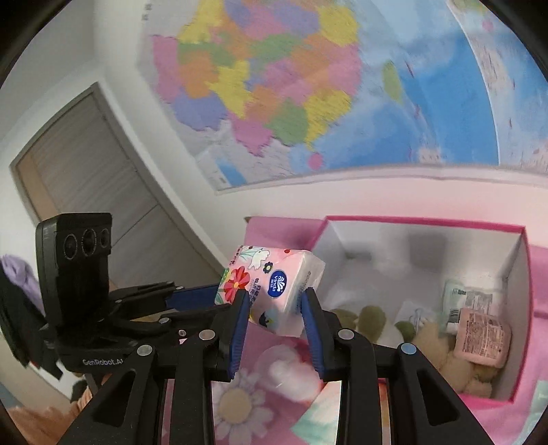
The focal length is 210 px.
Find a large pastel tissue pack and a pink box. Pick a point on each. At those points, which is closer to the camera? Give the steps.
Large pastel tissue pack: at (274, 277), depth ≈ 12.8 cm
Pink box: at (385, 262), depth ≈ 28.6 cm
Compare the depths: 12.8 < 28.6
Closer: large pastel tissue pack
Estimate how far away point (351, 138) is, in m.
0.243
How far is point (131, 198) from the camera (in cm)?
110.6
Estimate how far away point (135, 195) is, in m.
1.120
